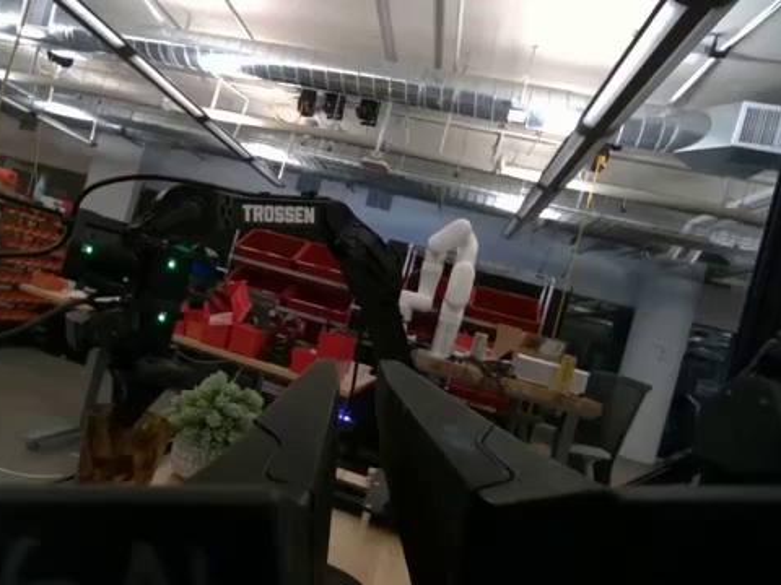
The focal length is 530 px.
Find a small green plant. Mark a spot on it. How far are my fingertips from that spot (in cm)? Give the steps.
Where the fingertips would meet: pixel (366, 389), depth ≈ 11.0 cm
Small green plant: pixel (213, 411), depth ≈ 70.9 cm
Forward = object depth − fingertip depth = 70.9 − 11.0 = 59.9 cm
Right of the fingertips ≈ -15.0 cm
Down from the fingertips ≈ 13.5 cm
Distance = √(forward² + right² + down²) = √(59.9² + (-15.0)² + 13.5²) = 63.2 cm
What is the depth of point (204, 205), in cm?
57.7
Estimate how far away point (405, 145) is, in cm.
460.7
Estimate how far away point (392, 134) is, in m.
4.619
